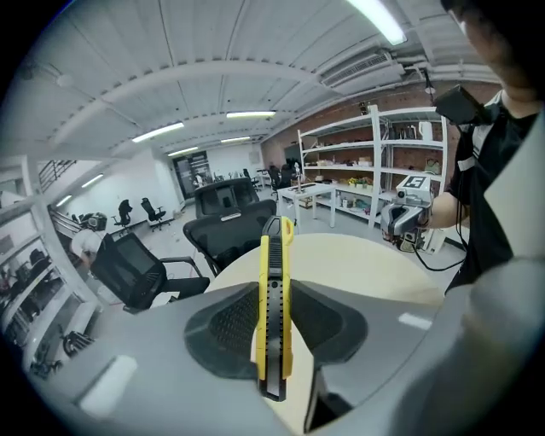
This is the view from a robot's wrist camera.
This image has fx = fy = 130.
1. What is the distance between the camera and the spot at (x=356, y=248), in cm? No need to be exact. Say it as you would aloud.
Sixty-two centimetres.
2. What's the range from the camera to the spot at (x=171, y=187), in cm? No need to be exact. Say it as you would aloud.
Four hundred forty-seven centimetres.
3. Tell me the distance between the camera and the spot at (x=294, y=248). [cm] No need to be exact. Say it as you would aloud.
Seventy-two centimetres.
